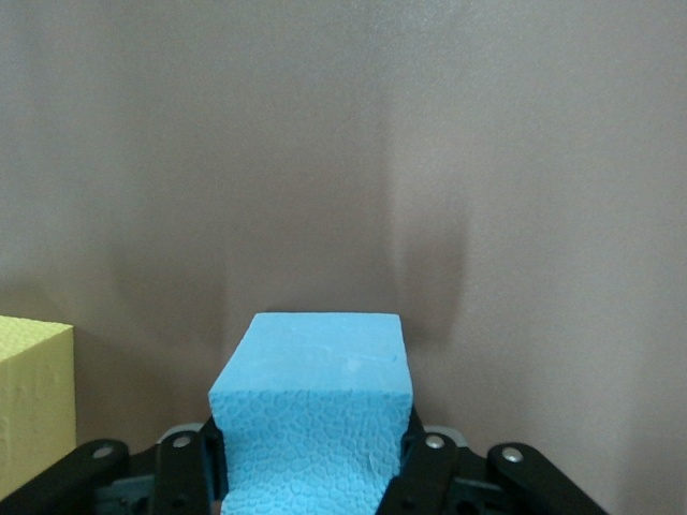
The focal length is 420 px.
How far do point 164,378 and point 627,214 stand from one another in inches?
7.99

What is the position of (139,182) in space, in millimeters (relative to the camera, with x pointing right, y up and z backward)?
(-84, 32, -167)

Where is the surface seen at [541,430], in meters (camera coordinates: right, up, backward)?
(0.084, -0.073, -0.178)

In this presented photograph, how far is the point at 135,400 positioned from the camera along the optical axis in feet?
0.62

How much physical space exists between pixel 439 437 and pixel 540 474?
0.03 meters

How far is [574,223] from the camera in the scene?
0.523 ft

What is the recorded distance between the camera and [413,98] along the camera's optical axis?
15.4cm

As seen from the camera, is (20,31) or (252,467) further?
(20,31)

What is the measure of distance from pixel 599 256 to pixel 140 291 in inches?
7.41

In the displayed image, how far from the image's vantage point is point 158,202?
168mm

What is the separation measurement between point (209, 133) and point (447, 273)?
0.11 meters

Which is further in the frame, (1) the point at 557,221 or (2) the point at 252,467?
(1) the point at 557,221

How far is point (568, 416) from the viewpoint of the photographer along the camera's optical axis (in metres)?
0.18

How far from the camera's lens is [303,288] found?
0.563 ft

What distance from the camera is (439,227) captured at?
0.16m

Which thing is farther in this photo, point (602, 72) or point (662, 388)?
point (662, 388)

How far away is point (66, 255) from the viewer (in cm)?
17.6
